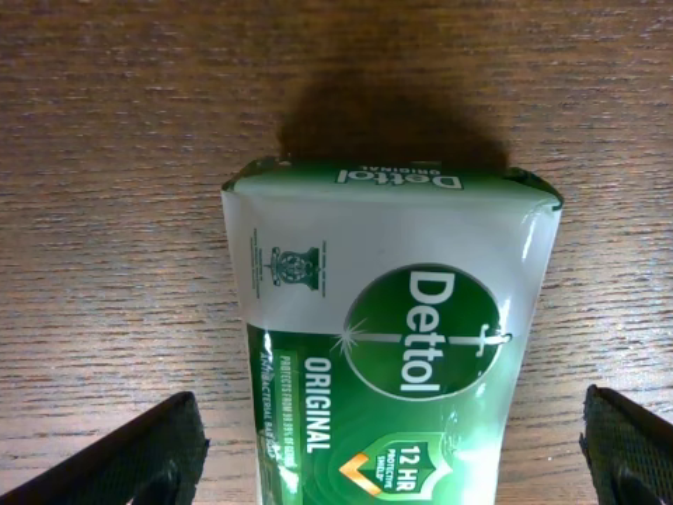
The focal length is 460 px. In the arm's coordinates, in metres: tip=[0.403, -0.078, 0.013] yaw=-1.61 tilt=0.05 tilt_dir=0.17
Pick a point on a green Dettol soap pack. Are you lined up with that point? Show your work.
Green Dettol soap pack: pixel (389, 349)
Where the gripper would land: (393, 414)
Offset right in the picture: about -0.001 m
Offset up in the picture: about 0.022 m
Picture right, in the arm's axes = (cos(yaw), sin(yaw)) = (cos(-1.61), sin(-1.61)) = (-0.039, -0.999)
Picture up, in the arm's axes = (-sin(yaw), cos(yaw)) = (0.999, -0.039)
Move = offset right * picture right + offset up * picture up = -0.001 * (-0.039, -0.999) + 0.022 * (0.999, -0.039) = (0.022, 0.000) m
Target = tip + move = (0.403, -0.078) + (0.022, 0.000) = (0.425, -0.078) m
Length of the move = sqrt(0.022^2 + 0.000^2) = 0.022 m
Lined up (within 0.02 m)? 0.022 >= 0.02, so no
